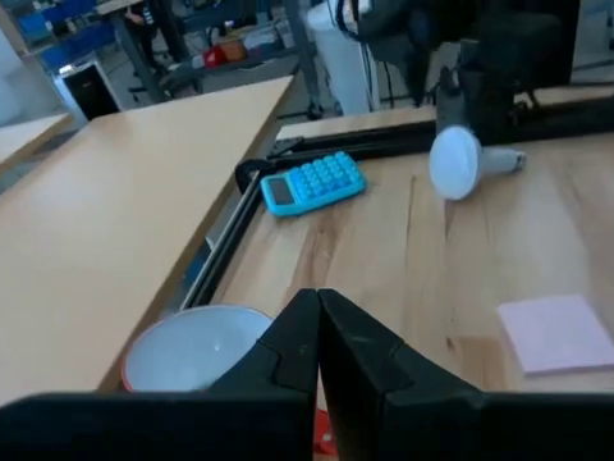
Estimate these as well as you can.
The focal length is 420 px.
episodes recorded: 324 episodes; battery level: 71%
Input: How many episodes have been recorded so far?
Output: So far, 324 episodes have been recorded.
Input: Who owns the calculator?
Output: The photo can't tell me who owns it.
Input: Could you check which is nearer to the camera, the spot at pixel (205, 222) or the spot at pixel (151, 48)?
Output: spot at pixel (205, 222)
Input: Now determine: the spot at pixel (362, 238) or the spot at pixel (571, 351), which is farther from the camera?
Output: spot at pixel (362, 238)
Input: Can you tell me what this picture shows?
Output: A dark gripper reaches over a wooden tabletop holding several items, including a light bulb, a calculator, a pink square and a round white object, with a cluttered room behind.
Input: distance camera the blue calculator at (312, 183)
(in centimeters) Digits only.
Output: 64.0
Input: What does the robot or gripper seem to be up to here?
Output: Possibly handling objects on a table
